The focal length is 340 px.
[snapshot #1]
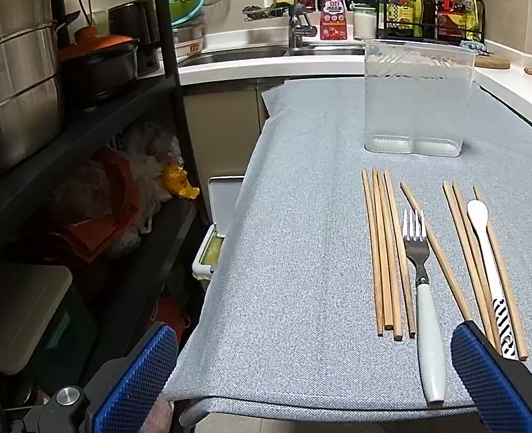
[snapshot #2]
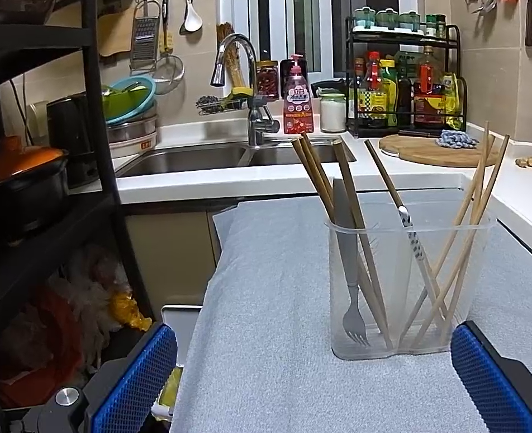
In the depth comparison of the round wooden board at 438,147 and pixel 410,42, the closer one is the round wooden board at 438,147.
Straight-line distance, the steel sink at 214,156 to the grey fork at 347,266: 947 mm.
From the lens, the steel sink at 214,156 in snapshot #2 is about 1167 mm away.
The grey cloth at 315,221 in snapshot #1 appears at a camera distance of 343 mm.
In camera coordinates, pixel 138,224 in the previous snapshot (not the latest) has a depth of 877 mm.
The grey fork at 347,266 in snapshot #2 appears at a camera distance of 286 mm.
